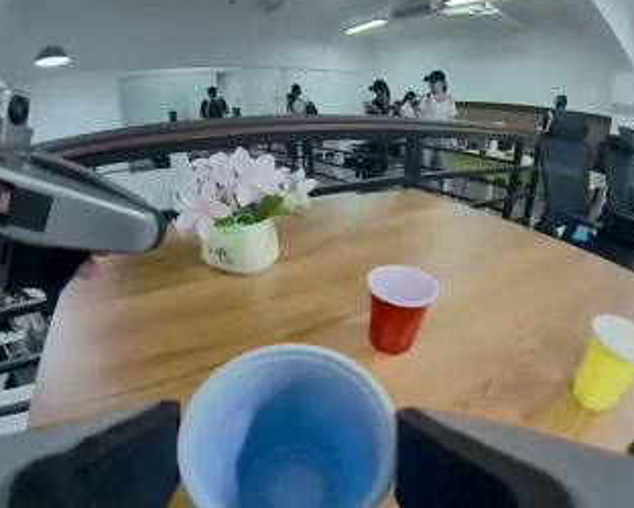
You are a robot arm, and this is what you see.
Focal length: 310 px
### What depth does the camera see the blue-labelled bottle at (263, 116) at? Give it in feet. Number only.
no blue-labelled bottle in view

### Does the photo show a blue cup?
yes

